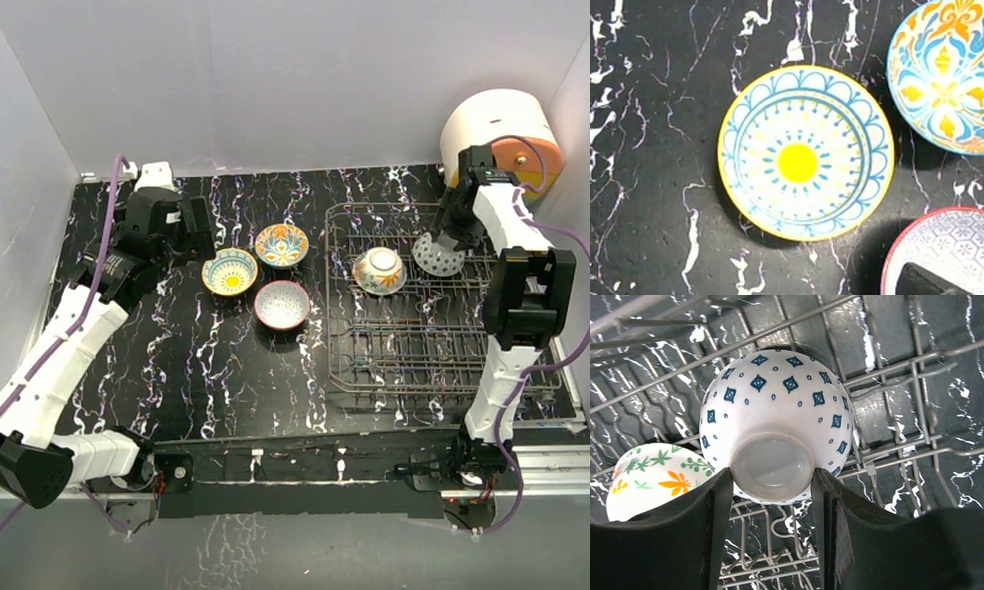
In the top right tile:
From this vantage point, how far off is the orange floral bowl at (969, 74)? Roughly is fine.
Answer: About 46 centimeters
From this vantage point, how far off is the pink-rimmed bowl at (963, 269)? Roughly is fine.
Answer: About 40 centimeters
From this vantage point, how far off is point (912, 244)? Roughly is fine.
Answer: About 38 centimeters
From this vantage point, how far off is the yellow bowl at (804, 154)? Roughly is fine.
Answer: About 42 centimeters
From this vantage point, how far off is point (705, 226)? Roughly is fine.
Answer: About 41 centimeters
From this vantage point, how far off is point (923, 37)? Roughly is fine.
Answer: About 44 centimeters
